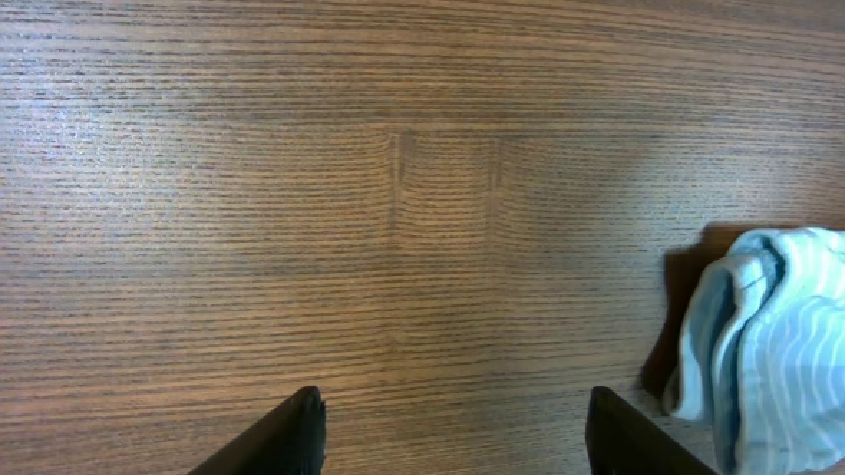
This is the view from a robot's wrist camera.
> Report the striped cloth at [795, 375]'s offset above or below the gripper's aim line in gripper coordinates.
The gripper should go 7.8 cm down.
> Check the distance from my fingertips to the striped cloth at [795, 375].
20.2 cm, roughly.
